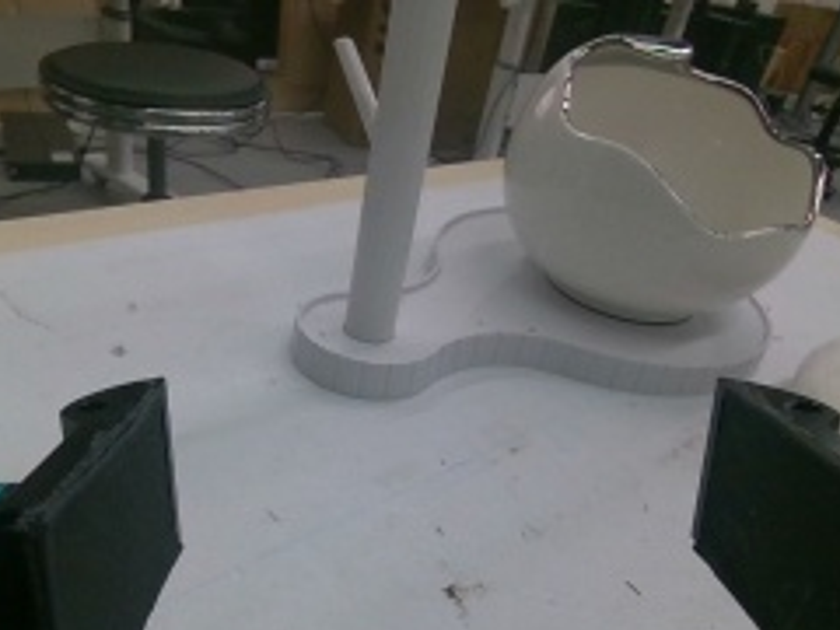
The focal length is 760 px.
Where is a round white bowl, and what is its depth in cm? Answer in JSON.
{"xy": [663, 190], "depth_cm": 28.4}
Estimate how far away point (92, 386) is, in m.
0.26
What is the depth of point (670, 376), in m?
0.32
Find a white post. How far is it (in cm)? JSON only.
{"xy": [411, 145], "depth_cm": 25.3}
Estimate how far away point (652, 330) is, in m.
0.34
